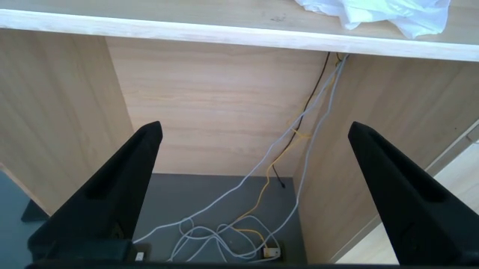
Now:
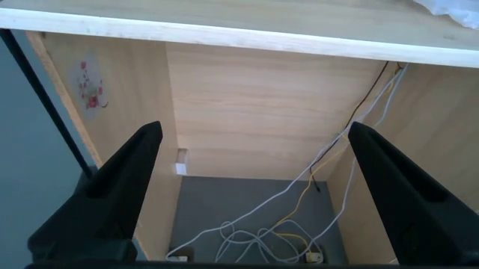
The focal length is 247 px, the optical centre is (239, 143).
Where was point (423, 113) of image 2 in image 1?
[358, 104]
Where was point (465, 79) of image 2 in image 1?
[386, 69]
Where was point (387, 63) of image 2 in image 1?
[328, 55]
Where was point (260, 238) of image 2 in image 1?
[219, 234]
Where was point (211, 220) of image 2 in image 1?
[171, 216]
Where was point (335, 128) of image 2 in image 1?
[290, 122]
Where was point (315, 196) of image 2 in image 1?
[278, 192]
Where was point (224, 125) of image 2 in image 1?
[178, 120]
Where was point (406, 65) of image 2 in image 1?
[344, 57]
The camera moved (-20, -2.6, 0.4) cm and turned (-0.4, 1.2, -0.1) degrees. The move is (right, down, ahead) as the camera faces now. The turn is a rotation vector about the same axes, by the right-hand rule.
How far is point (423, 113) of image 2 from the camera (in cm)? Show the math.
Same point in image 1: (358, 104)
Lens distortion: small
Corrected for the turn = (358, 104) rotated by (0.4, -1.2, 0.1) degrees = (352, 103)
Parallax in x = 352 - 423 = -71 px
Pixels from centre = 352 - 239 = 113 px
Depth = (focal length × move right - pixels from centre × move ahead) / parallax = (247 × (-20) - 113 × 0.4) / (-71) = (-4940 - 45.2) / (-71) = -4985.2 / (-71) = 70.2 cm
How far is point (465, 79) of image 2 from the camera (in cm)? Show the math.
Same point in image 1: (386, 69)
Lens distortion: small
Corrected for the turn = (386, 69) rotated by (0.4, -1.2, 0.1) degrees = (380, 68)
Parallax in x = 380 - 465 = -85 px
Pixels from centre = 380 - 239 = 141 px
Depth = (focal length × move right - pixels from centre × move ahead) / parallax = (247 × (-20) - 141 × 0.4) / (-85) = (-4940 - 56.4) / (-85) = -4996.4 / (-85) = 58.8 cm
